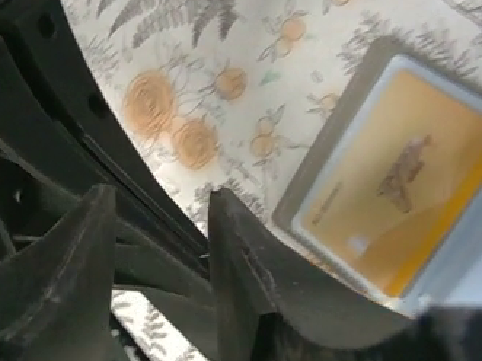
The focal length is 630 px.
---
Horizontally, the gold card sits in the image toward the right.
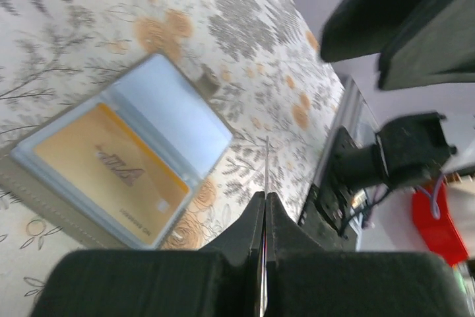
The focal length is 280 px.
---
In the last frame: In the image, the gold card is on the left.
